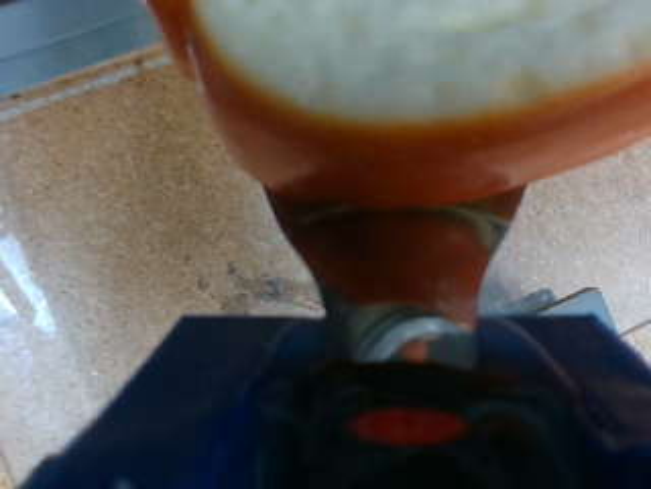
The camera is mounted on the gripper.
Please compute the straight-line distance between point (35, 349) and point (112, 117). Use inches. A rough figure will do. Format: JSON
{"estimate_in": 4}
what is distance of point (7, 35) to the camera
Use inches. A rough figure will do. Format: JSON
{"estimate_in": 7}
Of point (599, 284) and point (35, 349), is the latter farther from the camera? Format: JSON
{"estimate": false}
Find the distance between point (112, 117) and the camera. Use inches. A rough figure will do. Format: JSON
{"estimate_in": 10}
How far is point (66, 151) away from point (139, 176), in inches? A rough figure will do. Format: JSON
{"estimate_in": 1}
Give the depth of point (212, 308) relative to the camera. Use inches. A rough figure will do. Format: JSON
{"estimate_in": 10}
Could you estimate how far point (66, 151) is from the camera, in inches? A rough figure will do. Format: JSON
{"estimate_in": 10}
